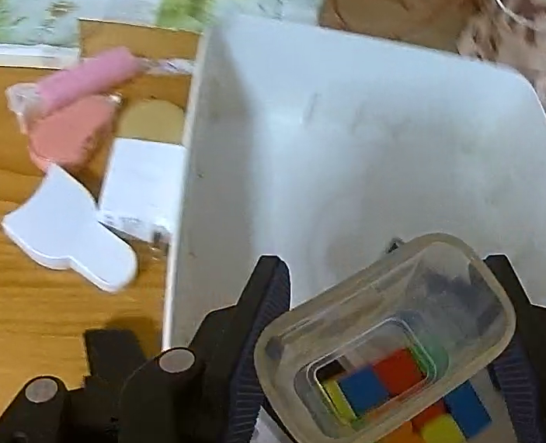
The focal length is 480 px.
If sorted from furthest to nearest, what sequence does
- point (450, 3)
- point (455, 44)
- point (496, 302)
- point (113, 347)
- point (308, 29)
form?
point (455, 44) → point (450, 3) → point (308, 29) → point (113, 347) → point (496, 302)

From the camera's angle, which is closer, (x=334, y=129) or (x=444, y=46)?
(x=334, y=129)

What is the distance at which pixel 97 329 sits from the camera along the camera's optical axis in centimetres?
24.2

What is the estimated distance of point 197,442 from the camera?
0.244ft

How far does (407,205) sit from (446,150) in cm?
7.7

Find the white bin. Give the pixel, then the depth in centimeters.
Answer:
(377,131), 37.7 centimeters

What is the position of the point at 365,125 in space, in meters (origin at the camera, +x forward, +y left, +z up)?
(0.374, -0.074, 0.077)

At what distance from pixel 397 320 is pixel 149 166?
21.7 cm

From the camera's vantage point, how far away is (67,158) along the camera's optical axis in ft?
0.979

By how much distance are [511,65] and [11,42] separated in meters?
0.453

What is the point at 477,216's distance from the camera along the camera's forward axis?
35.3 cm

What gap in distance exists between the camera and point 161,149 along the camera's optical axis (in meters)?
0.296

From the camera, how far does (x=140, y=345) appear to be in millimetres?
264

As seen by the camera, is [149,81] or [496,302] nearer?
[496,302]

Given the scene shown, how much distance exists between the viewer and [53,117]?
31.1 centimetres

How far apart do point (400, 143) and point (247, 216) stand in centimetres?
14.7

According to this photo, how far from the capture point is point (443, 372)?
0.305 feet

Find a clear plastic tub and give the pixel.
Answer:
(416,302)

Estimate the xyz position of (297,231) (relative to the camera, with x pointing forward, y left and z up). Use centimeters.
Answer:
(31.8, -1.6, -0.7)
